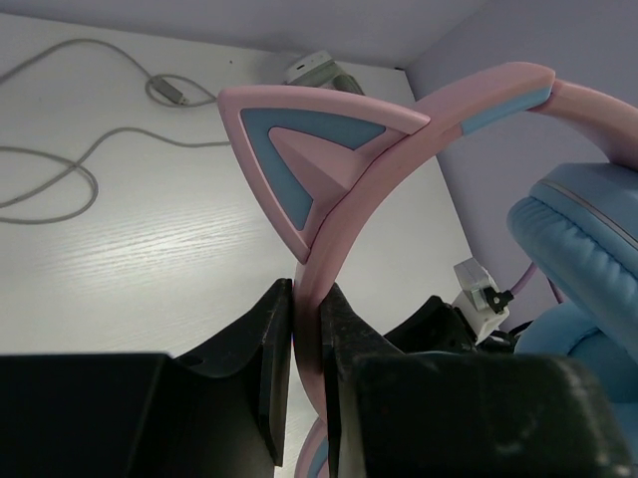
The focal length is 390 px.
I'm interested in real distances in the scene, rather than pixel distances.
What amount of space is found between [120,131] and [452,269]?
0.674m

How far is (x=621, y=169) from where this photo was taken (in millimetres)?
120

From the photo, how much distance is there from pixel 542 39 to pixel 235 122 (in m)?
0.834

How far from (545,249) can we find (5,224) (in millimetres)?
490

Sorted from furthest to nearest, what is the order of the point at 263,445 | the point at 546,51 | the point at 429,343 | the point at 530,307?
the point at 530,307 → the point at 546,51 → the point at 429,343 → the point at 263,445

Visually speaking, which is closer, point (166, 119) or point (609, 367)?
point (609, 367)

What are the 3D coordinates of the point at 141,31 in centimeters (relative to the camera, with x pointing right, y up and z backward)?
(-26.0, 30.7, -55.5)

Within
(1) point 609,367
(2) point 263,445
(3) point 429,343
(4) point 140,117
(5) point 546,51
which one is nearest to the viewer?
(2) point 263,445

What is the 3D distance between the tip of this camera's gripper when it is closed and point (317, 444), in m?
0.081

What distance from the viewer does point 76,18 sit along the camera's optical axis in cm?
49.9

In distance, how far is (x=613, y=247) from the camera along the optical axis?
112 millimetres

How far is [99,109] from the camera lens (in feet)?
1.610

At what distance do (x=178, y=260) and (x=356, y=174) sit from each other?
0.436 metres

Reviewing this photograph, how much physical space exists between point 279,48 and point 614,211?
705 millimetres

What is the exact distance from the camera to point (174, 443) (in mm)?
43

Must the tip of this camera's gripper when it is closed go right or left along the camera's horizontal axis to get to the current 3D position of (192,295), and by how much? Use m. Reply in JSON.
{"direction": "left", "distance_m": 0.160}

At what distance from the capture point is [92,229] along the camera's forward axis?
451 mm

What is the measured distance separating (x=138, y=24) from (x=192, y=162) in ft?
0.684

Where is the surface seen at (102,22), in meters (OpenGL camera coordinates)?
(-0.295, 0.299, -0.518)

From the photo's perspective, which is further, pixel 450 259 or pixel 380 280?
pixel 450 259

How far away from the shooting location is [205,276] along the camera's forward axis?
51.7 centimetres

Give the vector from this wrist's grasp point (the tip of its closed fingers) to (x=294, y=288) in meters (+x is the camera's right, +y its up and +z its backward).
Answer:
(-0.003, 0.002, 0.021)

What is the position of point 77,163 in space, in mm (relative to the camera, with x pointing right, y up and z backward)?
(-290, 96, -458)

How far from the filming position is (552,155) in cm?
75.4

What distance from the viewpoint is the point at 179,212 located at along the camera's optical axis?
1.702 feet

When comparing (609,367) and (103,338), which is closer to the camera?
(609,367)

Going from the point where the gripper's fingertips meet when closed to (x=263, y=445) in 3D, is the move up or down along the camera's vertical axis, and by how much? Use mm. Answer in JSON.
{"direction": "down", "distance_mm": 25}
